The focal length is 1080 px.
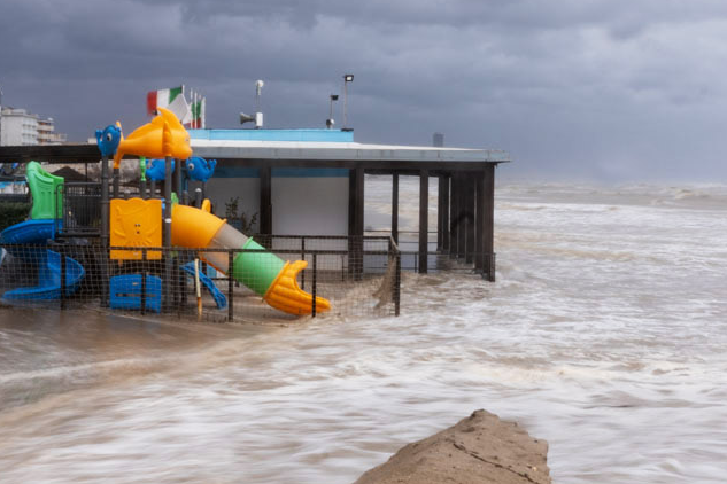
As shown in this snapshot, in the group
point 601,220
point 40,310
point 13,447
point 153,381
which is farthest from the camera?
point 601,220

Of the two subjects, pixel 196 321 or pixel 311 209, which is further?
pixel 311 209

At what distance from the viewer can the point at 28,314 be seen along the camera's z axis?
16.2 metres

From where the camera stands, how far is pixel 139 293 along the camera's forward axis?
1702 cm

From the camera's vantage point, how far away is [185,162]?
756 inches

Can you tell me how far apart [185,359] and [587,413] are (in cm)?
485

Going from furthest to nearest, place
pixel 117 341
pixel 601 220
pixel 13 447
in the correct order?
pixel 601 220 → pixel 117 341 → pixel 13 447

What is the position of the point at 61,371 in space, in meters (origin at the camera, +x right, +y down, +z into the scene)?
(-3.36, 1.45, 11.77)

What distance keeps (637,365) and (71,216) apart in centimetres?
1132

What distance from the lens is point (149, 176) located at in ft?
65.5

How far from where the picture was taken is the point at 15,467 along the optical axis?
25.4 feet

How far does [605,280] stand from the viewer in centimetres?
2671

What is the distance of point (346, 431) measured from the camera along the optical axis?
9.28m

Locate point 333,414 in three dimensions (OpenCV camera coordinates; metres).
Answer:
(-0.29, 1.58, 9.98)

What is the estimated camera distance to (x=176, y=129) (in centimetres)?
1715

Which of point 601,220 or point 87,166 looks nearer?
point 87,166

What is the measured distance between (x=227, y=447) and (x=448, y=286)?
48.0 ft

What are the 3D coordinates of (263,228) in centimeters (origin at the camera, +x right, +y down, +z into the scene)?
(-238, -31, 2546)

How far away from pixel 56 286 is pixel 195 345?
16.1 ft

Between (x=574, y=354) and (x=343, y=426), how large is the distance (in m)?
5.39

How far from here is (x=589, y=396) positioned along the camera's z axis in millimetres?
11207

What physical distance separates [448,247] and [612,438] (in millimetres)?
20947
